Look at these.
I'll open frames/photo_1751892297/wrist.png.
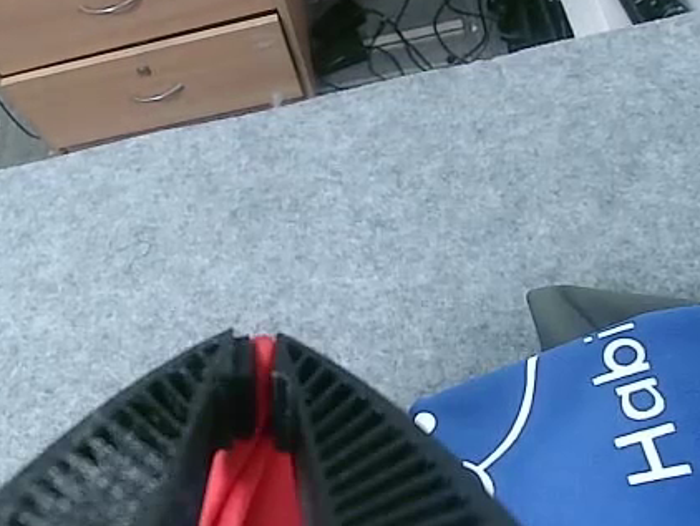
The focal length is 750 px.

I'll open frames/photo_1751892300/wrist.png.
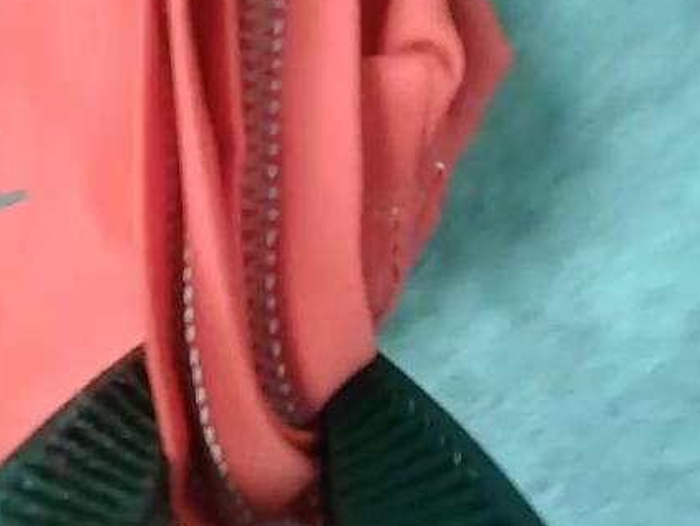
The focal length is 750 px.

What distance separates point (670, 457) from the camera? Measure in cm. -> approx. 21.0 centimetres
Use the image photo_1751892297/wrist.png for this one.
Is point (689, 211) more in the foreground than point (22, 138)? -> yes
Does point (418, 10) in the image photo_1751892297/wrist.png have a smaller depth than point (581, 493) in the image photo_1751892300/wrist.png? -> no
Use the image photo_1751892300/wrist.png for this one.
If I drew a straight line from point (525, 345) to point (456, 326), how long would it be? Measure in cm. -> approx. 1.8 centimetres
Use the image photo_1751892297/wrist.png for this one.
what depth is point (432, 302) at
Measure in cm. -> approx. 36.0 centimetres
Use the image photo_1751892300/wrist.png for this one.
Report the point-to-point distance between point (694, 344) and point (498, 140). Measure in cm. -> approx. 7.3 centimetres
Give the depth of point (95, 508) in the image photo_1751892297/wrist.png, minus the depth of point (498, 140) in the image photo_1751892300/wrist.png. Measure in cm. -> -9.2 centimetres
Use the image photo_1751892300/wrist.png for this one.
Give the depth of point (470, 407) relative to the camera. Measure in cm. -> approx. 20.9 centimetres
